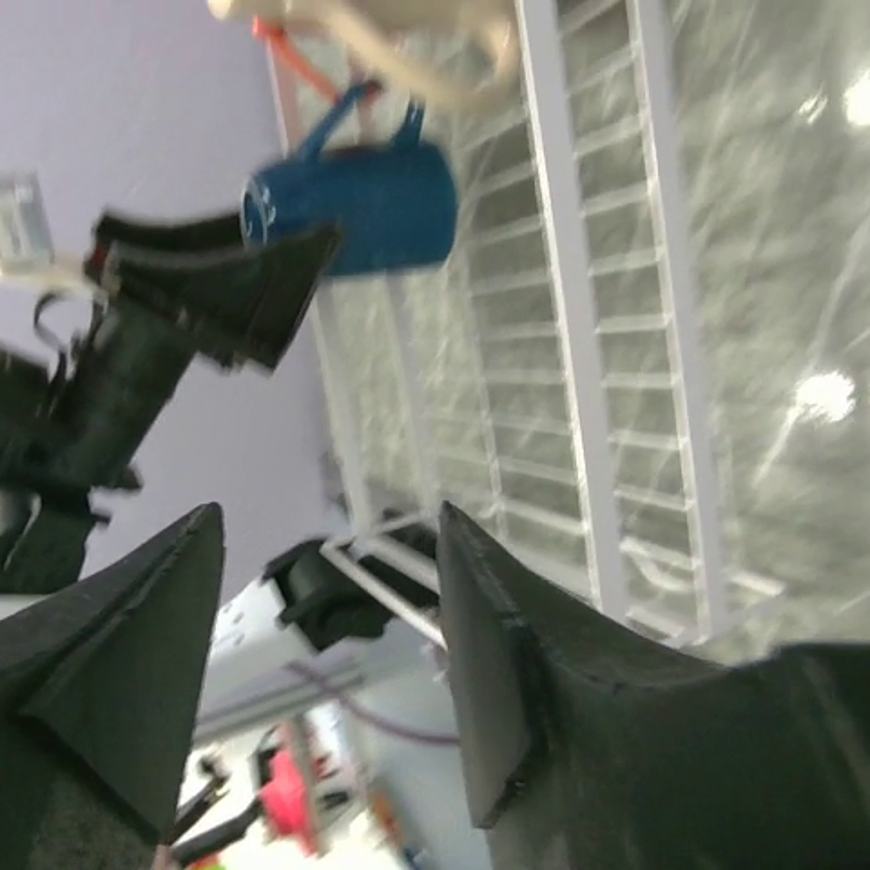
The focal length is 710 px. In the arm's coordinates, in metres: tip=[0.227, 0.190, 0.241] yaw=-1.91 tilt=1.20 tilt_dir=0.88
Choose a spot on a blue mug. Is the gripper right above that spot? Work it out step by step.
Blue mug: at (367, 203)
Going straight down, the gripper lands: right of the image
Offset right in the image ≈ -0.263 m
Offset up in the image ≈ -0.004 m
Image right, in the arm's axes = (cos(yaw), sin(yaw)) = (cos(-1.91), sin(-1.91)) = (-0.333, -0.943)
Image up, in the arm's axes = (-sin(yaw), cos(yaw)) = (0.943, -0.333)
Move = offset right · image right + offset up · image up = -0.263 · (-0.333, -0.943) + (-0.004) · (0.943, -0.333) = (0.084, 0.249) m
Target = tip + move = (0.227, 0.190) + (0.084, 0.249) = (0.311, 0.439) m
Distance to move = √(0.084² + 0.249²) = 0.263 m
Lined up (within 0.02 m)? 0.263 ≥ 0.02, so no
